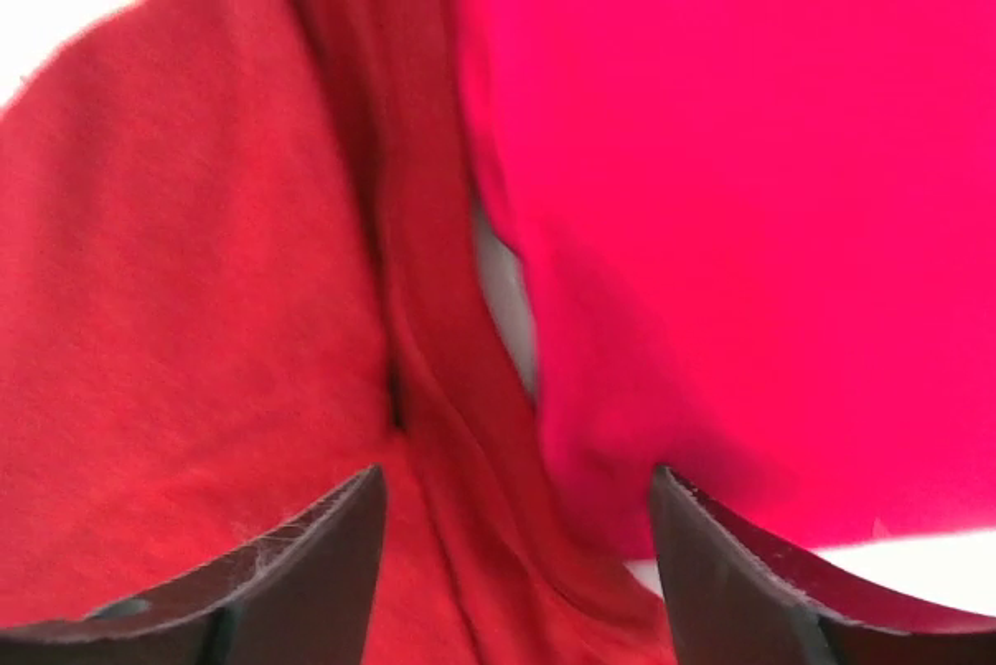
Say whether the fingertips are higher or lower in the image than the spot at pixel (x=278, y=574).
Higher.

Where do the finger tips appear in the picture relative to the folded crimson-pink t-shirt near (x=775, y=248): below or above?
Below.

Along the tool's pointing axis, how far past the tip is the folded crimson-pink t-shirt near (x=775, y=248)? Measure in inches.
1.7 in.

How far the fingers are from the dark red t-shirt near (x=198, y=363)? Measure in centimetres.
9.4 cm.

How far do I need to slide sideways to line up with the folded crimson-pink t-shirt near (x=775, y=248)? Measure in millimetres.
Right 61 mm.

